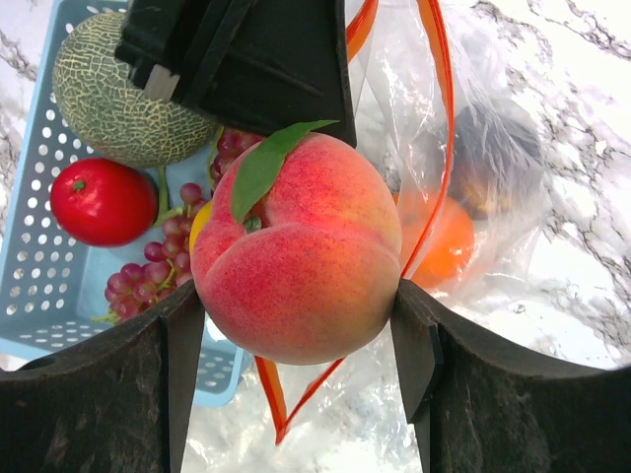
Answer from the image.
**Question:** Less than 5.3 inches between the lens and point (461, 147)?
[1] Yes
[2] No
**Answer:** [2] No

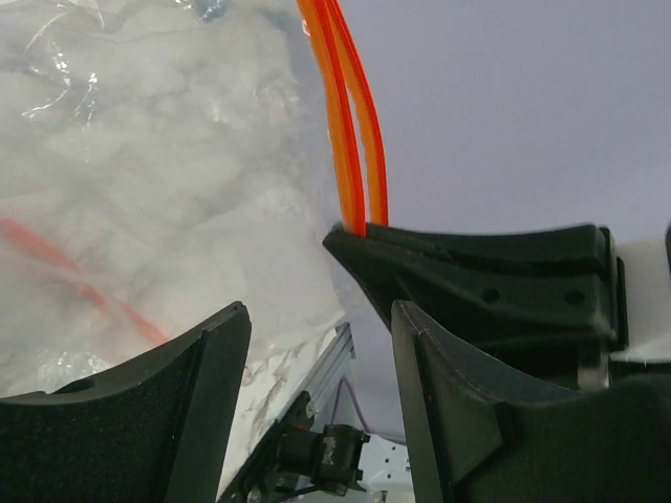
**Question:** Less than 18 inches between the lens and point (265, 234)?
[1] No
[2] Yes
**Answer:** [1] No

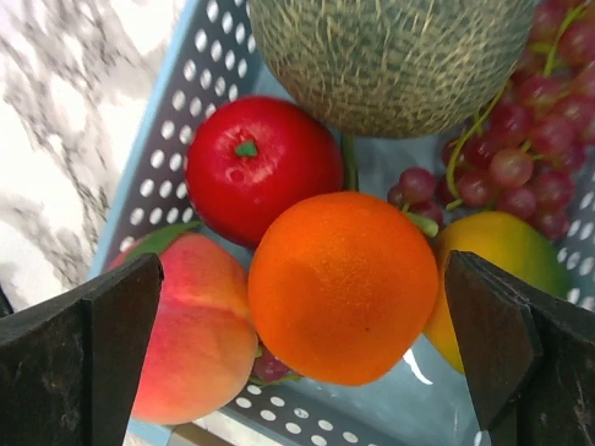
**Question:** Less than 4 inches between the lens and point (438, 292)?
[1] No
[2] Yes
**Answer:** [1] No

